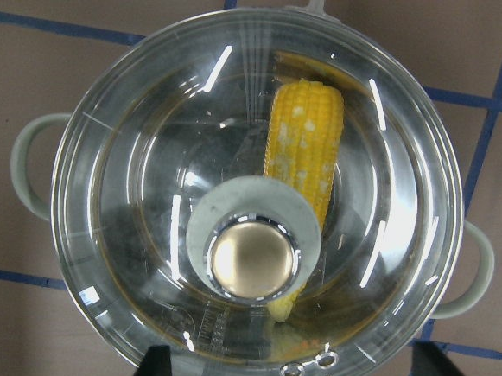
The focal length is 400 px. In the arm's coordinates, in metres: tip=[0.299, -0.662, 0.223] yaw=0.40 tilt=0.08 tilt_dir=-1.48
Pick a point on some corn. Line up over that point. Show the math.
Corn: pixel (306, 124)
Where the gripper would land: (278, 229)
Offset right in the picture ≈ 0.017 m
Offset up in the picture ≈ 0.094 m
Picture right, in the arm's axes = (cos(yaw), sin(yaw)) = (cos(0.40), sin(0.40)) = (0.921, 0.389)
Picture up, in the arm's axes = (-sin(yaw), cos(yaw)) = (-0.389, 0.921)
Move = offset right · picture right + offset up · picture up = 0.017 · (0.921, 0.389) + 0.094 · (-0.389, 0.921) = (-0.021, 0.093) m
New position = tip + move = (0.299, -0.662) + (-0.021, 0.093) = (0.278, -0.569) m
Distance to move = √((-0.021)² + 0.093²) = 0.095 m
Lined up already (within 0.02 m)? 0.095 ≥ 0.02, so no
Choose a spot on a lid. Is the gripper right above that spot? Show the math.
Lid: pixel (172, 124)
Where the gripper would land: (278, 229)
Offset right in the picture ≈ -0.079 m
Offset up in the picture ≈ 0.096 m
Picture right, in the arm's axes = (cos(yaw), sin(yaw)) = (cos(0.40), sin(0.40)) = (0.921, 0.389)
Picture up, in the arm's axes = (-sin(yaw), cos(yaw)) = (-0.389, 0.921)
Move = offset right · picture right + offset up · picture up = -0.079 · (0.921, 0.389) + 0.096 · (-0.389, 0.921) = (-0.110, 0.058) m
New position = tip + move = (0.299, -0.662) + (-0.110, 0.058) = (0.189, -0.604) m
Distance to move = √((-0.110)² + 0.058²) = 0.124 m
Lined up (within 0.02 m)? 0.124 ≥ 0.02, so no
